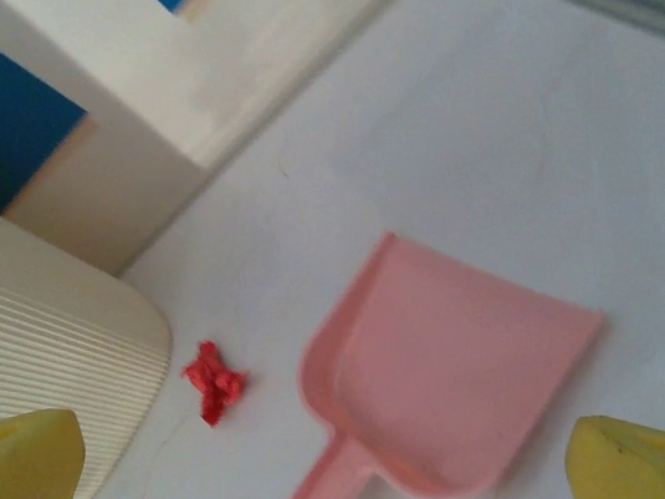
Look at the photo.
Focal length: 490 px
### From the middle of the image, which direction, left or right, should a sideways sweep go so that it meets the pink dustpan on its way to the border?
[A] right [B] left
A

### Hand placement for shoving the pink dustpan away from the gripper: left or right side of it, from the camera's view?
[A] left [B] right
A

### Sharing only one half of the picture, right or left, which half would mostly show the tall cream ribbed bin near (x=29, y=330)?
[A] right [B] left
B

